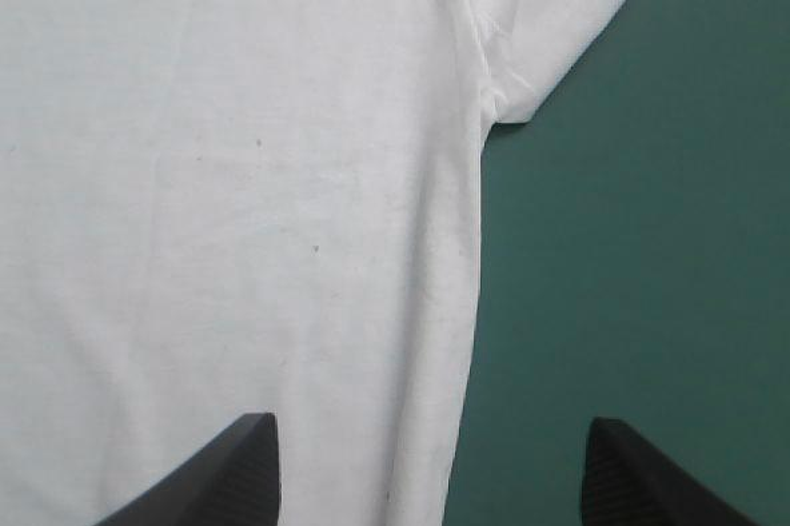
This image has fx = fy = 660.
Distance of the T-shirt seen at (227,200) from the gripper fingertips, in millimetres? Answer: roughly 195 millimetres
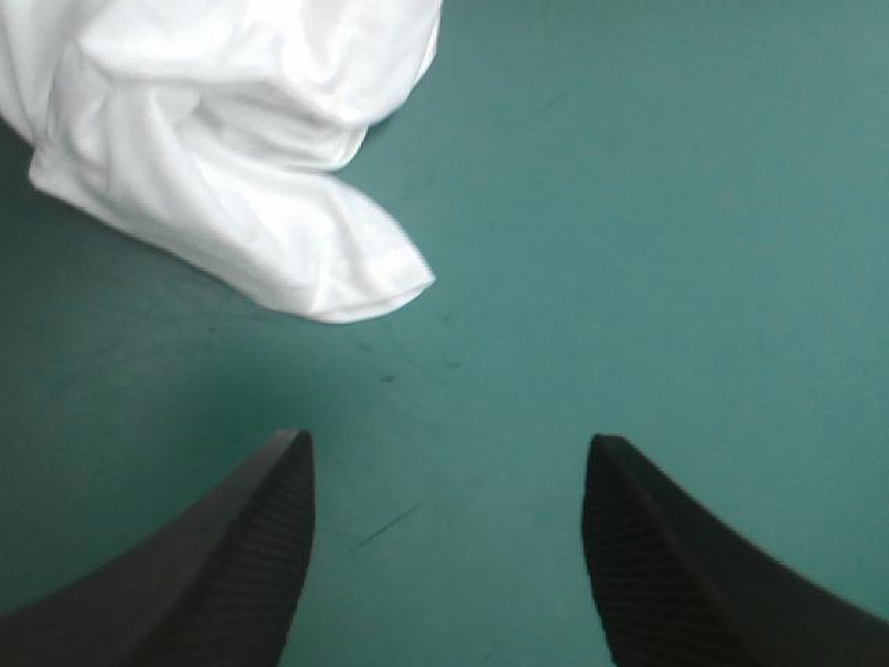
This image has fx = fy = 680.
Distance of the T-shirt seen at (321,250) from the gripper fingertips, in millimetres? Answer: roughly 203 millimetres
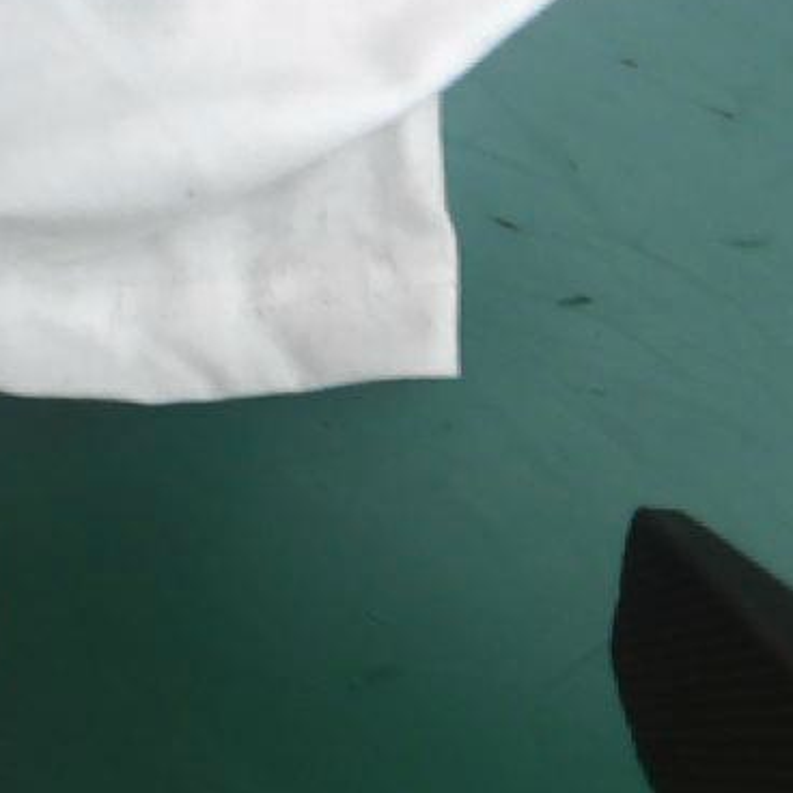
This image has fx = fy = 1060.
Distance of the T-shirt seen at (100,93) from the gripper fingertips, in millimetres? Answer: roughly 87 millimetres
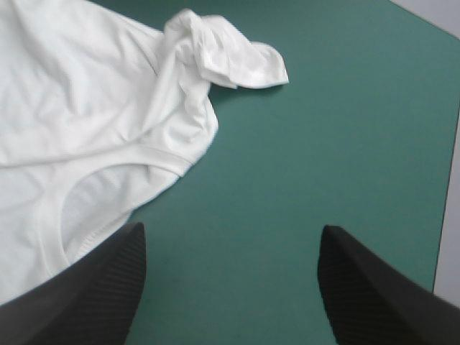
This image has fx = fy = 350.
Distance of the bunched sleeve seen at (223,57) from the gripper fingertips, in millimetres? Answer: roughly 322 millimetres
